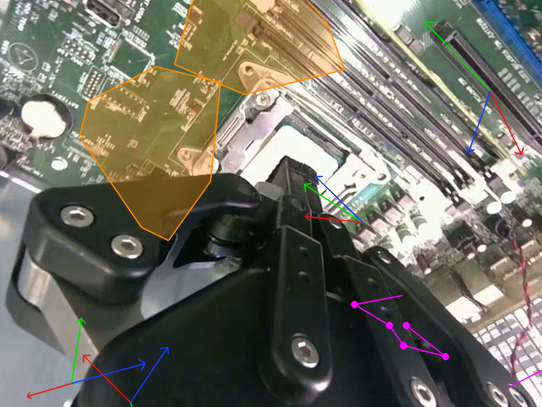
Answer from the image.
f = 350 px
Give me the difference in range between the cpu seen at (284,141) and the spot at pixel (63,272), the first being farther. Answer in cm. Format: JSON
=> {"answer_cm": 11.0}
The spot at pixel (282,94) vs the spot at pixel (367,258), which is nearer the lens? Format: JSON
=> {"answer": "spot at pixel (367,258)"}
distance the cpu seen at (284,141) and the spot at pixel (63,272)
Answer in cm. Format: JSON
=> {"answer_cm": 12.9}
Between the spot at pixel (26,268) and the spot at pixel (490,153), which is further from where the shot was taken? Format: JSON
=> {"answer": "spot at pixel (490,153)"}
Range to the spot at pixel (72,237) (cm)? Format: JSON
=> {"answer_cm": 6.8}
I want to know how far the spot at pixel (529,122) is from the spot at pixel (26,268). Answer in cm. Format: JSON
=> {"answer_cm": 21.5}
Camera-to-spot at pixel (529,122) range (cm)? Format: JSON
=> {"answer_cm": 17.4}
